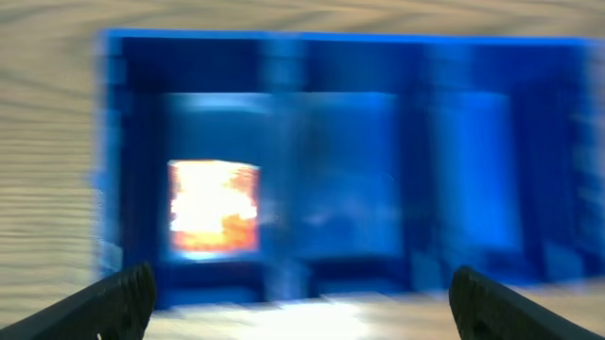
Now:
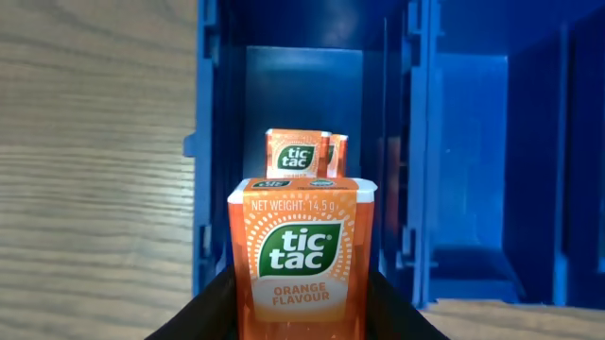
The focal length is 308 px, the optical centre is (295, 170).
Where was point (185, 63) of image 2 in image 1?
hidden
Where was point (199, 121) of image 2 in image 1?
[99, 158]
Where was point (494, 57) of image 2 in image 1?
[378, 95]
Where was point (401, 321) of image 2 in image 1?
on the gripper
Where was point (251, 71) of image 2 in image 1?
[172, 114]
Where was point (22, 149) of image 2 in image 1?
out of view
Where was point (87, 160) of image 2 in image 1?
[20, 197]
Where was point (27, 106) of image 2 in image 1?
out of view
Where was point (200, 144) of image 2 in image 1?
[99, 177]
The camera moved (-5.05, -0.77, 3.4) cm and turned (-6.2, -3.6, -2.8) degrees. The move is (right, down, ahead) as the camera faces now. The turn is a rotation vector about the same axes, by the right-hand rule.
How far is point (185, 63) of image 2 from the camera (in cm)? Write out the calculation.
In image 1: hidden, so can't triangulate
Depth by eye ≈ 21.0 cm
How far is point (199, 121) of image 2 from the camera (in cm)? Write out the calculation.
In image 1: (99, 158)
Lens distortion: small
With the camera's turn undone = (99, 158) rotated by (6.2, 3.6, 2.8) degrees = (125, 117)
Disparity in x = 125 − 199 = -74 px
Pixels from centre = 125 − 295 = -170 px
Depth = (focal length × move right − pixels from centre × move ahead) / disparity = (308 × (-5.05) − (-170) × 3.4) / (-74) = (-1555.4 − (-578)) / (-74) = -977.4 / (-74) = 13.2 cm
